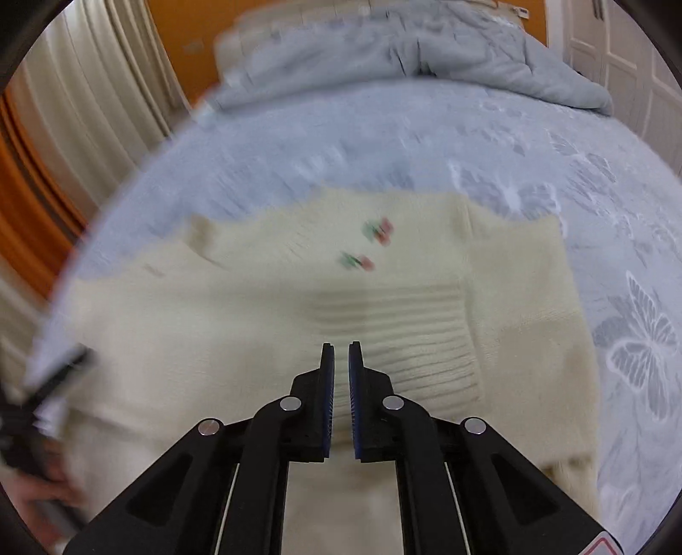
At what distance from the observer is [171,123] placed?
1248 millimetres

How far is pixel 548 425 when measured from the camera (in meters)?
0.110

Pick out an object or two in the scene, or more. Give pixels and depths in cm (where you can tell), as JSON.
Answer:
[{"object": "rumpled grey duvet", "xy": [426, 51]}, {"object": "ribbed cuff", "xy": [409, 337], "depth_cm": 16.0}]

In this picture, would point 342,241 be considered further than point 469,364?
Yes

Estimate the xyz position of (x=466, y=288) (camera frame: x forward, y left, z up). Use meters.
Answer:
(0.171, -0.087, 0.000)

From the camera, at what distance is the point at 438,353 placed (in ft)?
0.494

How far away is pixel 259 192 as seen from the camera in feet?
0.961

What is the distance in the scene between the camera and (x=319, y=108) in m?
0.461

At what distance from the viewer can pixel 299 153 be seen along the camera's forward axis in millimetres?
333

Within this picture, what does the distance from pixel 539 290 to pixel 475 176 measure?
0.143 metres

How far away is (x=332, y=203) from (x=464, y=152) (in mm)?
182

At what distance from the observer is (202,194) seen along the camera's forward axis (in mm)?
330

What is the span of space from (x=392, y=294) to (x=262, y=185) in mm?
224

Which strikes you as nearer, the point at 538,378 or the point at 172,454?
the point at 172,454

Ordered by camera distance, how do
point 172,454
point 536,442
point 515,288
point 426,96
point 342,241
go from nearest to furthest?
point 172,454 → point 536,442 → point 515,288 → point 342,241 → point 426,96

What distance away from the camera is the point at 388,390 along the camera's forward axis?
0.090 meters

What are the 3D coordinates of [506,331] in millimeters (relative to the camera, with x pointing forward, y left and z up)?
(150, -109, -28)

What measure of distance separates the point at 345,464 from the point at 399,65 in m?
0.818
